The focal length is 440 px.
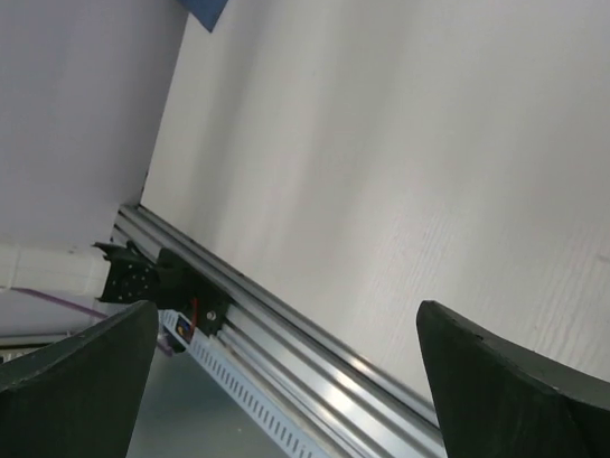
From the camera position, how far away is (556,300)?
333mm

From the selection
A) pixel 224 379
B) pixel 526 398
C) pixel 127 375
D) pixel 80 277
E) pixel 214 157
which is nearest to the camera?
pixel 526 398

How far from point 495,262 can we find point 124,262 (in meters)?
0.444

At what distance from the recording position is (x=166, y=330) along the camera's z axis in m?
0.709

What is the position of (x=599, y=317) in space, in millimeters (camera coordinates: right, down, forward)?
(212, 64, 314)

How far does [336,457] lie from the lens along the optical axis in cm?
45.6

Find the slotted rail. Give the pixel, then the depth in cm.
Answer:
(309, 364), 49.7 cm

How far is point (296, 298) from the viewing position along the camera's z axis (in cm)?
52.1

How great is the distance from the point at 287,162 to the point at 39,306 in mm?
616

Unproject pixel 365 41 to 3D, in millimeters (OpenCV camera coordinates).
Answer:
(66, -204, 487)

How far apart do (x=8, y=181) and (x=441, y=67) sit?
0.710 m

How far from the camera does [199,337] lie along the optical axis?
0.643 metres

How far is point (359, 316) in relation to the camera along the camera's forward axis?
17.91 inches

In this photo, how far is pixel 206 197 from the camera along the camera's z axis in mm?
669

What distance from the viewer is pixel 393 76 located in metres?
0.457

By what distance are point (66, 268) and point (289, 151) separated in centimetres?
30.7

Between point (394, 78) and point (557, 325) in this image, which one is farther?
point (394, 78)

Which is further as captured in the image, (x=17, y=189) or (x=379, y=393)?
(x=17, y=189)
